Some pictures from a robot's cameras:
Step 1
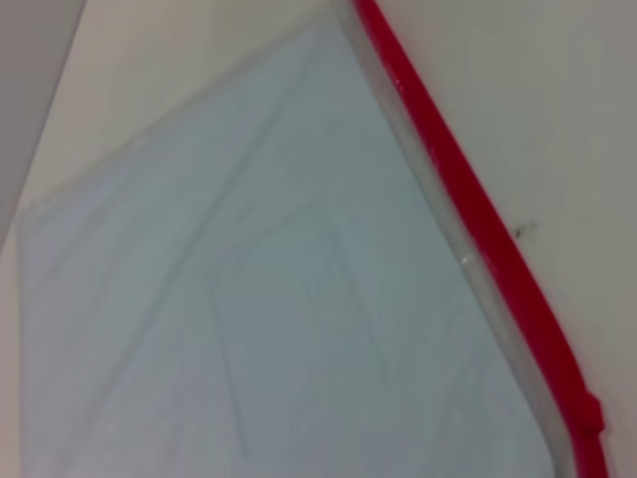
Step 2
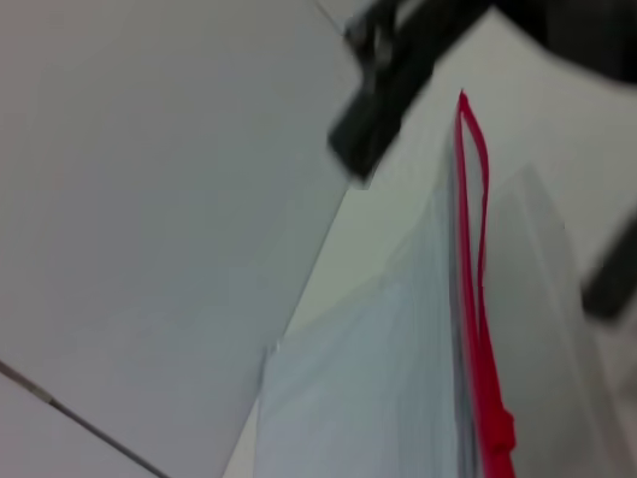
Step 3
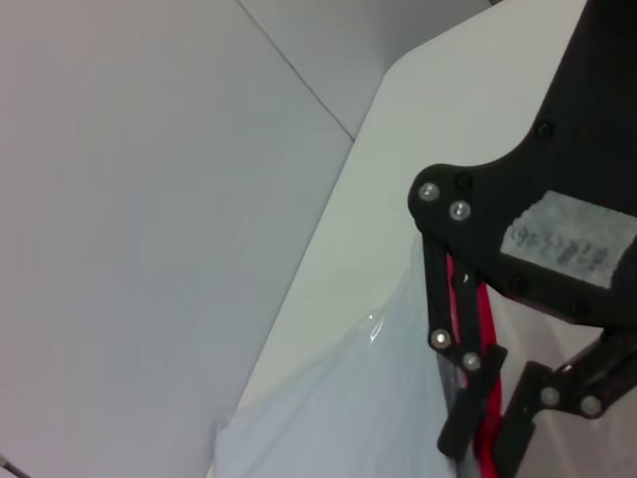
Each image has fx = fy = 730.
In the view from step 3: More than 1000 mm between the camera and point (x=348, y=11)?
No
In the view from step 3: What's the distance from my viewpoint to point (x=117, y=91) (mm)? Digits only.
461
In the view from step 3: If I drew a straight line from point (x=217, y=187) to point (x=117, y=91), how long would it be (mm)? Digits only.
97
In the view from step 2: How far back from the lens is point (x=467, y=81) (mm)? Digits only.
572
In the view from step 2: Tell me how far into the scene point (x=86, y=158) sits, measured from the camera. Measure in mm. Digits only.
417
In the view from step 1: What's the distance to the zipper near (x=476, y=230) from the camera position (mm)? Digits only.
256
